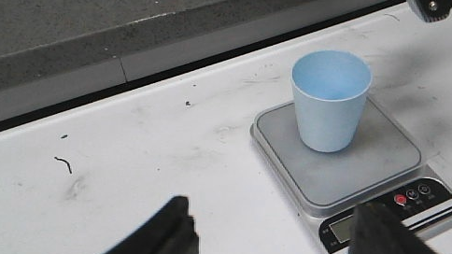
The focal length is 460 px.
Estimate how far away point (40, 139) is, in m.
0.53
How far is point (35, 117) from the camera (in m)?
0.56
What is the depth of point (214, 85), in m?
0.60
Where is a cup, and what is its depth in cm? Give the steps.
Pixel: (331, 79)
Endpoints: (331, 50), (331, 151)
Span in pixels = 151 - 50 = 101 px
True span ~ 9.9 cm
Distance from the camera = focal length * true span / span in pixels = 460 * 9.9 / 101 = 45.1 cm
